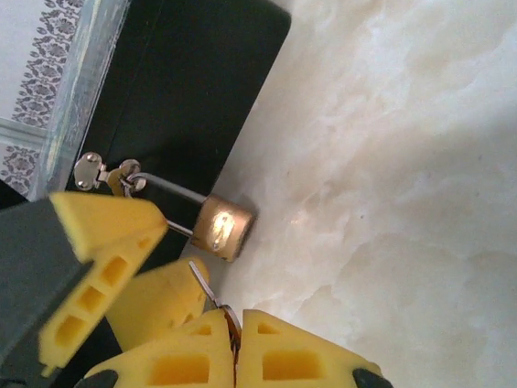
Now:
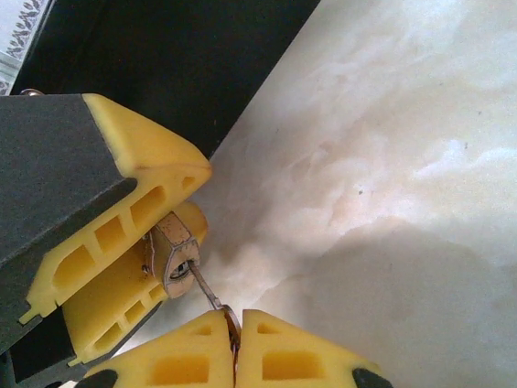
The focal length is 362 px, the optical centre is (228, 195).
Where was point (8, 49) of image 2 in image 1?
[13, 116]
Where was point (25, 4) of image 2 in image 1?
[25, 74]
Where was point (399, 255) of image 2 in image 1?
[398, 261]
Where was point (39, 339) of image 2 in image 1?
hidden
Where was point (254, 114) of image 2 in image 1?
[266, 161]
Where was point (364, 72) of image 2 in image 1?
[348, 124]
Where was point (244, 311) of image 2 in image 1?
on the gripper
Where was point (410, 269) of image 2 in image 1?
[407, 269]
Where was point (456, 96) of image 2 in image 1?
[417, 140]
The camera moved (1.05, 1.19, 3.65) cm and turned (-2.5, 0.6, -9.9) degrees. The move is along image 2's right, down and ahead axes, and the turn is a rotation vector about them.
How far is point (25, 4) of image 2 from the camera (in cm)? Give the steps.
In image 1: (25, 74)
Lens distortion: small
With the camera's turn undone = (25, 74) rotated by (2.5, -0.6, 9.9) degrees = (42, 21)
Shift in x = 42 − 25 = 17 px
Pixels from centre = 42 − 228 = -186 px
Depth = (focal length × move right − pixels from centre × move ahead) ÷ shift = (362 × 1.05 − (-186) × 3.65) ÷ 17 = (380.1 − (-678.9)) ÷ 17 = 1059 ÷ 17 = 62.3 cm
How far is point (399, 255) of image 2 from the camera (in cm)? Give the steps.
In image 1: (398, 261)
Lens distortion: small
With the camera's turn undone = (398, 261) rotated by (2.5, -0.6, 9.9) degrees = (380, 272)
Shift in x = 380 − 399 = -19 px
Pixels from centre = 380 − 228 = 152 px
Depth = (focal length × move right − pixels from centre × move ahead) ÷ shift = (362 × 1.05 − 152 × 3.65) ÷ (-19) = (380.1 − 554.8) ÷ (-19) = -174.7 ÷ (-19) = 9.2 cm
